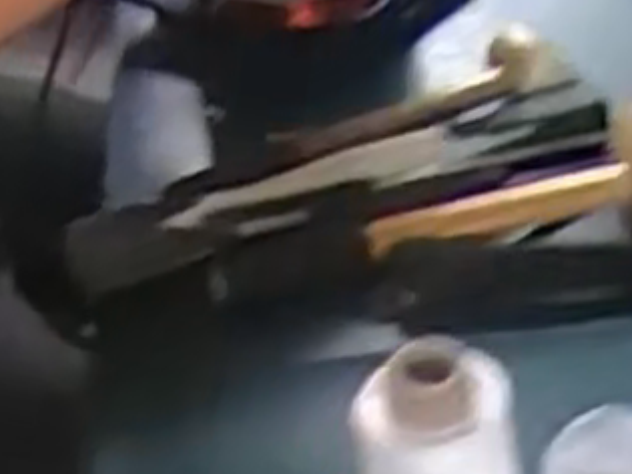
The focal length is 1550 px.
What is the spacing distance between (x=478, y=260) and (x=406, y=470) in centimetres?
30.2

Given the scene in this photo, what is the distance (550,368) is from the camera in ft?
2.510

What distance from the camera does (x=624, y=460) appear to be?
623 millimetres

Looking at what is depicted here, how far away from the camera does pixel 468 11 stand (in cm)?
103.5

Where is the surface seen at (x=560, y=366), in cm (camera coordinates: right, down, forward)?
(12.2, 6.5, 76.4)

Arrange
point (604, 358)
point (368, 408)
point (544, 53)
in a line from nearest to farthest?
point (368, 408), point (604, 358), point (544, 53)

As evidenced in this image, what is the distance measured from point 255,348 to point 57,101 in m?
0.483

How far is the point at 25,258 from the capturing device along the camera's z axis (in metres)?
1.193

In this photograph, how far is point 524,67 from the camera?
2.961ft

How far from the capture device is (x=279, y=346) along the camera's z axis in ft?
2.702

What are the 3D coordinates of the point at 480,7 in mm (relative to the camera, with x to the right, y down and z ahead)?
(112, -156, 1054)

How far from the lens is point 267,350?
825mm

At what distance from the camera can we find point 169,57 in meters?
1.067

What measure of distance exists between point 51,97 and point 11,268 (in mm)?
150

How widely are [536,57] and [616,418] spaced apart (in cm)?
33.6

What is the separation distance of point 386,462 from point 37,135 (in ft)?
2.347

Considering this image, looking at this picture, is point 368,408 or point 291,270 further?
point 291,270

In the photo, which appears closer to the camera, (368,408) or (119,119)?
(368,408)

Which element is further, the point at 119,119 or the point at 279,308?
the point at 119,119

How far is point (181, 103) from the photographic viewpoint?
3.218 feet

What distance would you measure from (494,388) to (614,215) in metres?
0.304

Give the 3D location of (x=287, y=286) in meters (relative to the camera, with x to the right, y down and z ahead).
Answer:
(-0.015, 0.027, 0.840)

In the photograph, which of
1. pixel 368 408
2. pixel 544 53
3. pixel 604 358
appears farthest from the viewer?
pixel 544 53
